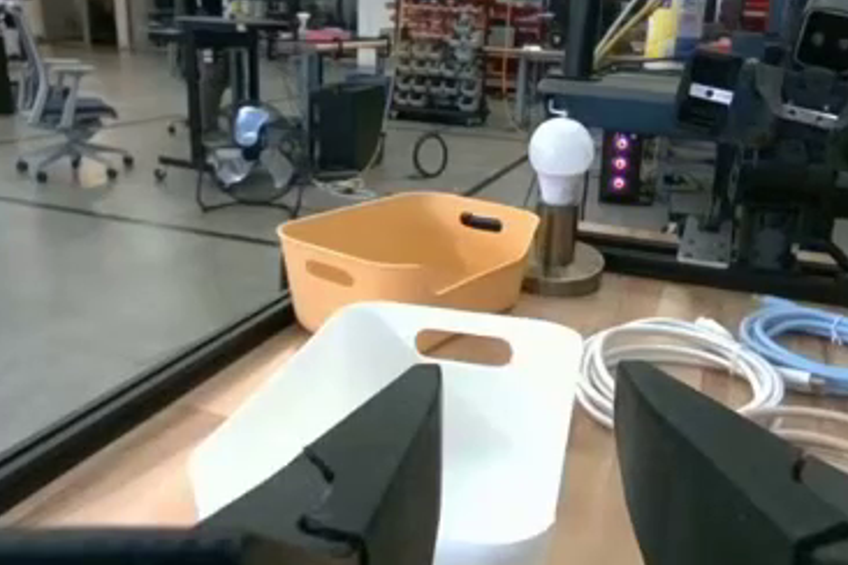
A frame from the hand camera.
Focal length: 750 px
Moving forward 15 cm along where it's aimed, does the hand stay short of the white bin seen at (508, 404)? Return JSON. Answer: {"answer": true}
